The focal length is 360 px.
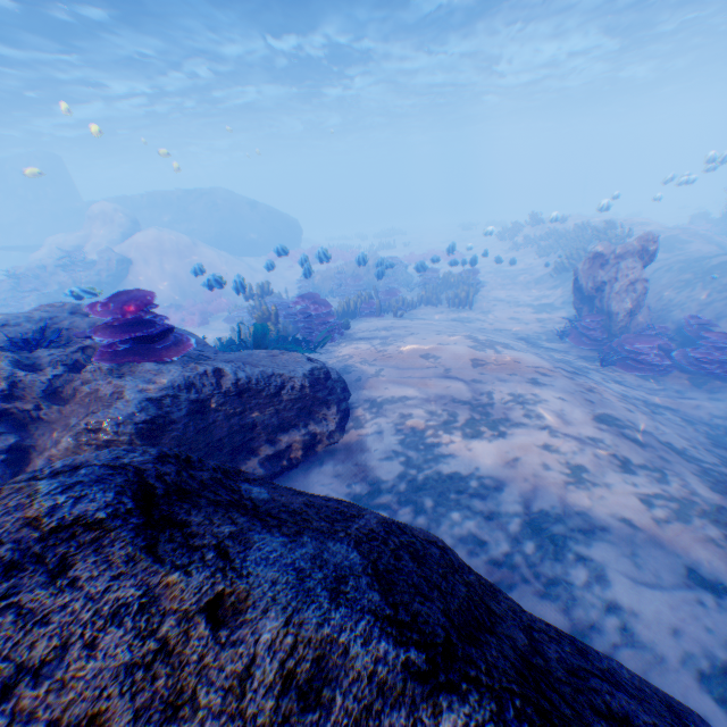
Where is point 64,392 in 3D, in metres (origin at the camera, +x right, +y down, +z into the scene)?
(-3.14, 0.30, 3.81)

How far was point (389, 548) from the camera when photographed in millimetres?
1623

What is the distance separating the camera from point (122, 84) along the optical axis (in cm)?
2350

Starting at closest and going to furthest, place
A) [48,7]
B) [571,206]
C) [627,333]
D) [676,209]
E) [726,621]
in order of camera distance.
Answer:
[726,621], [627,333], [48,7], [676,209], [571,206]

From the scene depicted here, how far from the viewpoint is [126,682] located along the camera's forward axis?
0.90 metres

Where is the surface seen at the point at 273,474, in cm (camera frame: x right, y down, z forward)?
(-108, 133, 436)

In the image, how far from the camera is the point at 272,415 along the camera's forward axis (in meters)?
4.41

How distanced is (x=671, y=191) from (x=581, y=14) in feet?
226

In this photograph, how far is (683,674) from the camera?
7.99 feet

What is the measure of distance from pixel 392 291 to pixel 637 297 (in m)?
8.45

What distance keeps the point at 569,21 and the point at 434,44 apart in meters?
7.73

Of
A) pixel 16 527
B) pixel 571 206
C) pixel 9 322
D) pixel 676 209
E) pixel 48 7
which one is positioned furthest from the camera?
pixel 571 206

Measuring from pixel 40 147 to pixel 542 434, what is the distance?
179ft

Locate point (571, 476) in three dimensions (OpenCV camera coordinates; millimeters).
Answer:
(2253, 1222, 3930)

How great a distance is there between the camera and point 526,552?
3207mm

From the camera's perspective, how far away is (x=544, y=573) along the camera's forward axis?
3033 mm

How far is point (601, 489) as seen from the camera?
377 centimetres

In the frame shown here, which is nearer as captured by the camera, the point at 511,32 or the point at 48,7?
the point at 48,7

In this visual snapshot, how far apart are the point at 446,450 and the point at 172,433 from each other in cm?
305

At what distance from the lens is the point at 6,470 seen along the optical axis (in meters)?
3.32

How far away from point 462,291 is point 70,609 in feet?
49.5

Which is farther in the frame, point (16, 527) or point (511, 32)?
point (511, 32)

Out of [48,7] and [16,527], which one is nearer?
[16,527]
